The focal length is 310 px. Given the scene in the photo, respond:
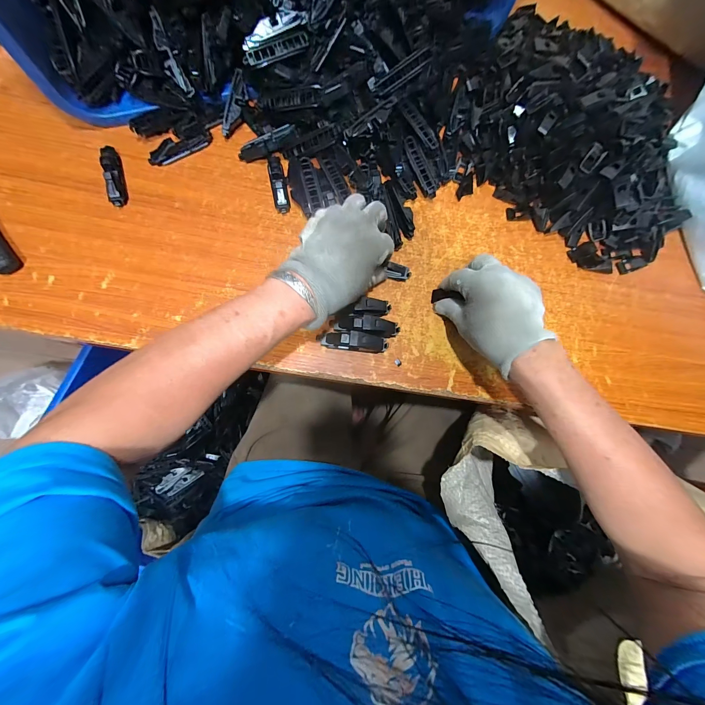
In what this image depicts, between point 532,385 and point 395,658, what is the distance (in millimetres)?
239

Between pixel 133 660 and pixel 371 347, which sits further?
pixel 371 347

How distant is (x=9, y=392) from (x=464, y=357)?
95.8 centimetres

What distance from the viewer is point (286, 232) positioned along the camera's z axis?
386mm

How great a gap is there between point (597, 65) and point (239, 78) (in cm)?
47.1

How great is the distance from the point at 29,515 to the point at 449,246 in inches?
17.58

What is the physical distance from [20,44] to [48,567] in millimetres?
462

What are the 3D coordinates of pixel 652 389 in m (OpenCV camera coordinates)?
(0.386, 0.048, 0.393)

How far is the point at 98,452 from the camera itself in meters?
0.207

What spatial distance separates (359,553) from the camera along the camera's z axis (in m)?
0.278

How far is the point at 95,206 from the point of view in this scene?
14.56 inches

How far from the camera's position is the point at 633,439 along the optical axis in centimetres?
26.5

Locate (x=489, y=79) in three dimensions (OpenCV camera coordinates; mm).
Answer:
(195, -388, 434)

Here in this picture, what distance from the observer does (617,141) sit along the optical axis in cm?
37.3

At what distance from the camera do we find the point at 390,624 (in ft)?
0.737

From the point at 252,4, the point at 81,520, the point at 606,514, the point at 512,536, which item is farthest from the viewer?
the point at 512,536

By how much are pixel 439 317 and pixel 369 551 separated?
0.266 metres

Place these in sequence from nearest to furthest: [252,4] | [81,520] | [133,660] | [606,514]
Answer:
[133,660] → [81,520] → [606,514] → [252,4]

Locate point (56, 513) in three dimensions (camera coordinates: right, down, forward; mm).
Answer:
(-163, 89, 168)

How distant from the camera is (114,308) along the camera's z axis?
0.346m

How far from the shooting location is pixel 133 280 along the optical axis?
1.165ft

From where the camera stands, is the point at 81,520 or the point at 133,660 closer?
the point at 133,660

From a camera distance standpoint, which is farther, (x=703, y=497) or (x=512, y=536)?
(x=512, y=536)
